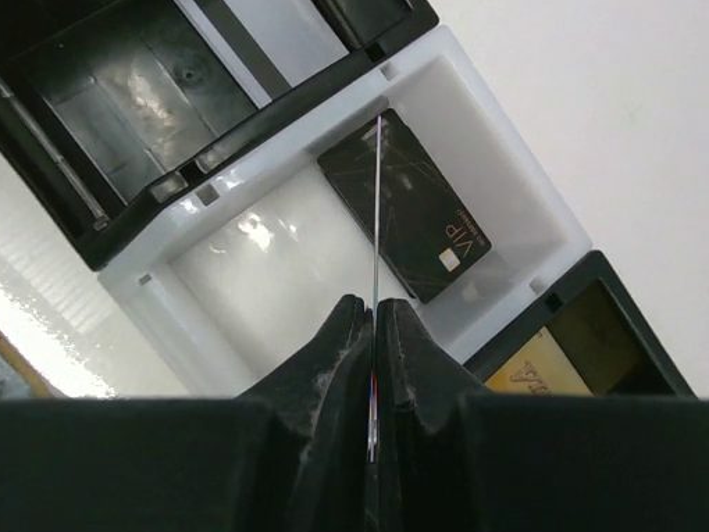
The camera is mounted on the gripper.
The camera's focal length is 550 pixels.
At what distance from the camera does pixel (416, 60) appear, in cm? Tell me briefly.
In this image, the depth of pixel (416, 60) is roughly 22.5 centimeters.
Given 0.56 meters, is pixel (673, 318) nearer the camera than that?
Yes
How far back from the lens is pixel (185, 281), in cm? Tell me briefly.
Relative to the camera, pixel (185, 281) sits at a depth of 27.5 centimeters.
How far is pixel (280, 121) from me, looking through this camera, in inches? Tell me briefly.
Along the camera's viewing axis, pixel (280, 121) is 8.4 inches out.
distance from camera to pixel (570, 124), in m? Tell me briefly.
Pixel (570, 124) lies at roughly 0.330 meters from the camera.
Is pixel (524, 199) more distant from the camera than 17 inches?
No
